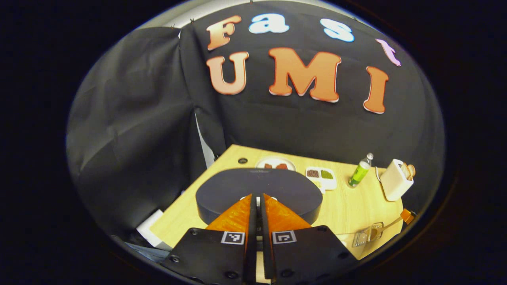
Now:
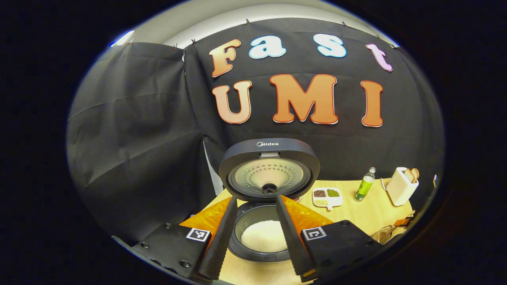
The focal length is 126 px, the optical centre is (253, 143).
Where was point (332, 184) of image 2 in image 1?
[327, 165]
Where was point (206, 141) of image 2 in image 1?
[198, 112]
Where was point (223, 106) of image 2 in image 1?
[217, 76]
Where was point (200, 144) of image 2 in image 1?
[192, 116]
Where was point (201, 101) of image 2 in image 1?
[194, 73]
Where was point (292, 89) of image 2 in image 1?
[293, 63]
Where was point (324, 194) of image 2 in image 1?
[318, 175]
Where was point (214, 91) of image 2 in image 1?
[208, 62]
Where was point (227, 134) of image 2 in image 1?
[220, 105]
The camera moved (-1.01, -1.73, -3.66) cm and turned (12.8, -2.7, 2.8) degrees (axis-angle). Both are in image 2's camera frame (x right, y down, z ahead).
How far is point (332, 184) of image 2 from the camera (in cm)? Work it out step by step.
Same point in image 1: (327, 165)
Lens distortion: too large to triangulate
Depth by eye ≈ 60.1 cm
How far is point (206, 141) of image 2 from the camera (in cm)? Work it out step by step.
Same point in image 1: (198, 112)
Lens distortion: too large to triangulate
Depth by eye ≈ 107.4 cm
